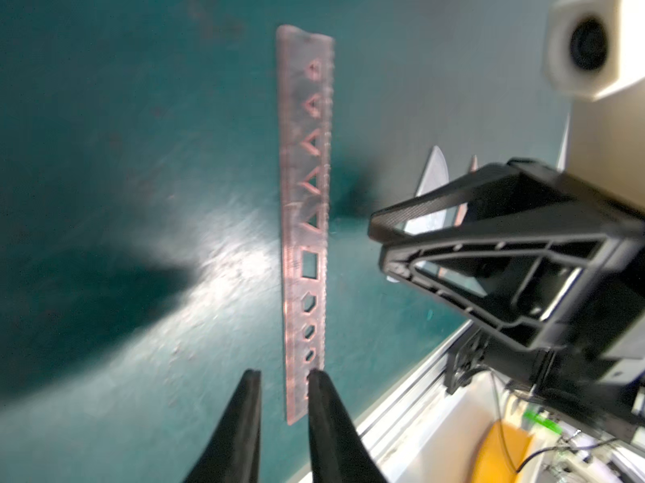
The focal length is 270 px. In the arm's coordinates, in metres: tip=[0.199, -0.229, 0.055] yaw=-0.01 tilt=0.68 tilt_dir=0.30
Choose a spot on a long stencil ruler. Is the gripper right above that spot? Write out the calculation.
Long stencil ruler: at (304, 51)
Where the gripper would land: (228, 324)
Gap right in the picture ~ 0.045 m
Gap up in the picture ~ 0.116 m
Picture right, in the arm's axes = (cos(yaw), sin(yaw)) = (cos(-0.01), sin(-0.01)) = (1.000, -0.010)
Picture up, in the arm's axes = (-sin(yaw), cos(yaw)) = (0.010, 1.000)
Move = gap right * picture right + gap up * picture up = 0.045 * (1.000, -0.010) + 0.116 * (0.010, 1.000) = (0.046, 0.116) m
New position = tip + move = (0.199, -0.229) + (0.046, 0.116) = (0.245, -0.113) m
Distance to move = sqrt(0.046**2 + 0.116**2) = 0.125 m
Lined up (within 0.02 m)? 0.125 >= 0.02, so no
